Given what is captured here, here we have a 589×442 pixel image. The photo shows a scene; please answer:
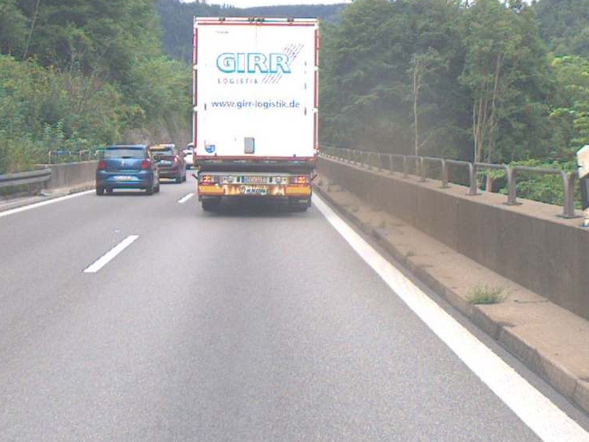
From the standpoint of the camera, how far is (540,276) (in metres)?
12.1

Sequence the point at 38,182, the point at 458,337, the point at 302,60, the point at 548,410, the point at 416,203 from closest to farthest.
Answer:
the point at 548,410
the point at 458,337
the point at 416,203
the point at 302,60
the point at 38,182

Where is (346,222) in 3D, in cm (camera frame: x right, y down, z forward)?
(102, 2, 2517)

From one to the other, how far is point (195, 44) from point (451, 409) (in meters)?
18.4

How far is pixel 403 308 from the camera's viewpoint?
1230 cm

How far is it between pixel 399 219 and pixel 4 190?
1420 centimetres

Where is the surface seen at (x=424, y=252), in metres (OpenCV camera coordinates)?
(1.69, 0.39, 16.81)

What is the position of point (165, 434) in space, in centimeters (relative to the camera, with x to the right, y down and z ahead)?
(-69, 108, 688)

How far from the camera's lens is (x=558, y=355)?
888 centimetres

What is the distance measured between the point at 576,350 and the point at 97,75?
221 ft

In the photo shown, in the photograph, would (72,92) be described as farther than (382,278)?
Yes

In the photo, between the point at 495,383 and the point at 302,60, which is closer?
the point at 495,383

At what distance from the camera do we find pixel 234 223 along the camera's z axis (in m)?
24.7

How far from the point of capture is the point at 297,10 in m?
25.3

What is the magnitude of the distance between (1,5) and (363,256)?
204ft

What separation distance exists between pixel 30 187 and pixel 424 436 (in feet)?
104

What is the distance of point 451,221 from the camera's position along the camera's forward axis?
17.5m

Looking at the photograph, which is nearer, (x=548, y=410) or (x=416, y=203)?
(x=548, y=410)

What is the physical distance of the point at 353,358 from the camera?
9435mm

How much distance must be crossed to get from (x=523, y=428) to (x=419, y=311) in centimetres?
472

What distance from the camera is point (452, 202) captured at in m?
17.4

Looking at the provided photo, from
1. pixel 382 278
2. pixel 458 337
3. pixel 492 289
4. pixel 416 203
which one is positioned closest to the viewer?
pixel 458 337

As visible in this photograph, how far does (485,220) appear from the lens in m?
15.0
